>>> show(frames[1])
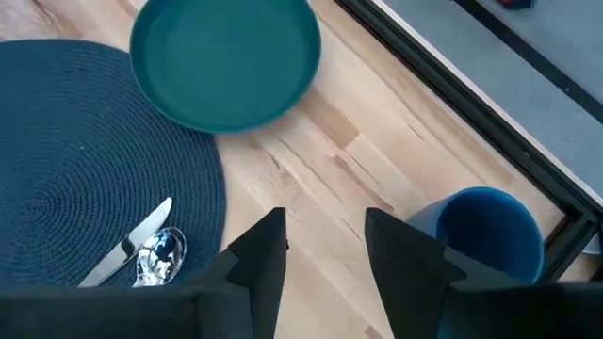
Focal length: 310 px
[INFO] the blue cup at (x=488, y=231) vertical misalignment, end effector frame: down: 8.7 centimeters
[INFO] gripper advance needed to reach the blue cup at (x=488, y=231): 13.4 centimeters
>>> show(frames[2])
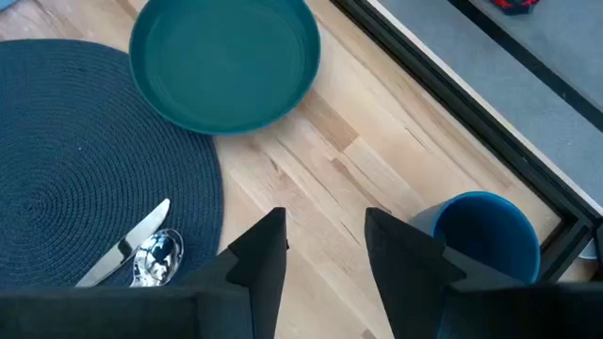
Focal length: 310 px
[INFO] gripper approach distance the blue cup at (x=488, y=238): 13.1 centimeters
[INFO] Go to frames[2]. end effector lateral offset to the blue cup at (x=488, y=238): right: 15.3 centimeters
